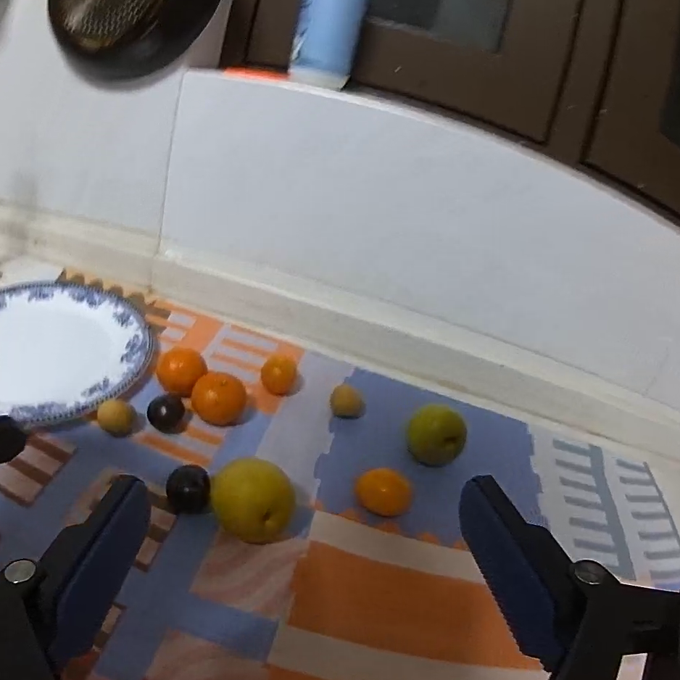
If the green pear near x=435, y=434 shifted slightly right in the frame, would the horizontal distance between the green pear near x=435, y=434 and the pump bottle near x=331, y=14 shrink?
No
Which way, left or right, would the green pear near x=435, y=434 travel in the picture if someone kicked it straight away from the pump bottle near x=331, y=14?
Right
